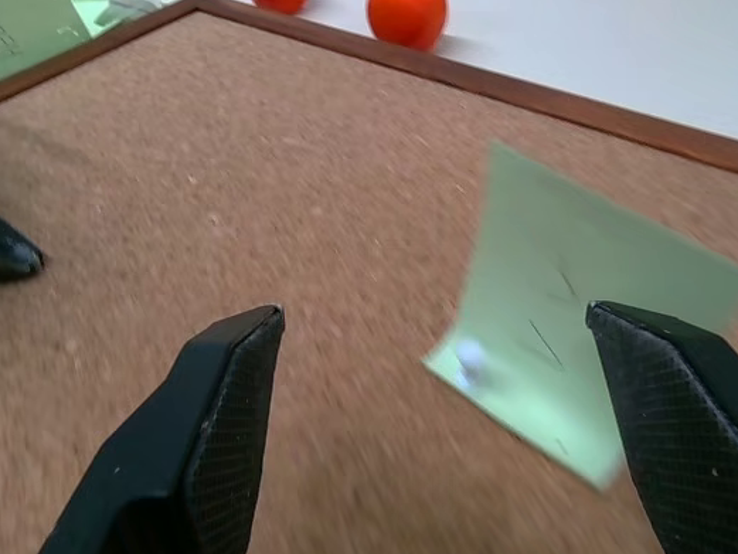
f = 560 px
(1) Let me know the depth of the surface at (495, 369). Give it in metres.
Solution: Its depth is about 0.141 m.
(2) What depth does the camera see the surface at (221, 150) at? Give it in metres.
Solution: Close to 0.220 m.
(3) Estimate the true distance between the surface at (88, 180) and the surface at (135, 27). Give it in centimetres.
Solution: About 13.9 cm, straight-line.
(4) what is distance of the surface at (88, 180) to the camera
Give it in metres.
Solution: Depth: 0.213 m.
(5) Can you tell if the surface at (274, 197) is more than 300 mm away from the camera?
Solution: no
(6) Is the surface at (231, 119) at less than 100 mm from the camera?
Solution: no
